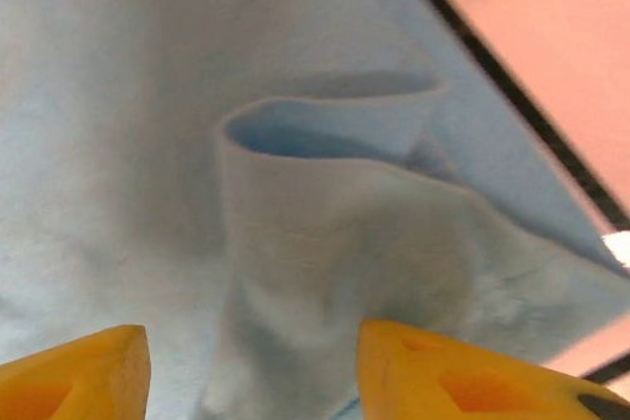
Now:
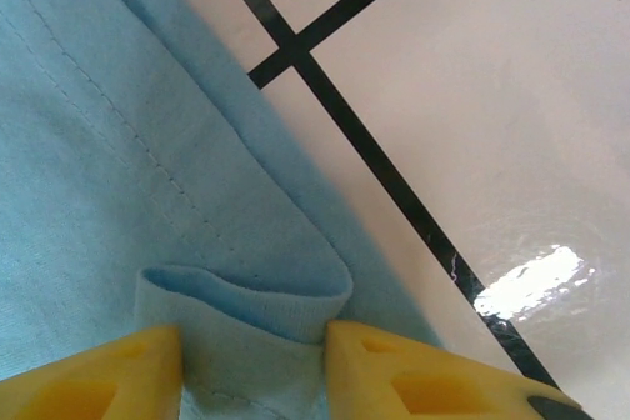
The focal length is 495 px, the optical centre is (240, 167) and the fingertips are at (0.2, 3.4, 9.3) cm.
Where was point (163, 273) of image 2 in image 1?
[249, 121]
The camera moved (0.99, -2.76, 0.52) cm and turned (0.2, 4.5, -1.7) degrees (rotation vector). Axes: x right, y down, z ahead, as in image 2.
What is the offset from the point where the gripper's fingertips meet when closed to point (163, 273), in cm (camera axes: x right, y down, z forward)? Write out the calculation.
Match in image 1: (249, 121)
Lens distortion: small
Corrected for the turn = (249, 121) rotated by (-0.2, -4.5, 1.7) degrees = (211, 122)
Shift in y = 122 - 273 = -151 px
Pixels from centre = 122 - 167 = -45 px
Depth = (focal length * move down - pixels from centre * move ahead) / shift = (495 * (-2.76) - (-45) * 0.52) / (-151) = (-1366.2 - (-23.4)) / (-151) = -1342.8 / (-151) = 8.9 cm
Right of the camera = (x - centre x) * depth / focal length = (163 - 240) * 8.9 / 495 = -1.4 cm
Down from the camera = (y - centre y) * depth / focal length = (273 - 167) * 8.9 / 495 = 1.9 cm
Offset = (right, down, depth) - fingertips = (-1.4, 1.9, 8.9) - (0.2, 3.4, 9.3) = (-1.6, -1.5, -0.4) cm
If I closed now, would that point be between the fingertips? maybe
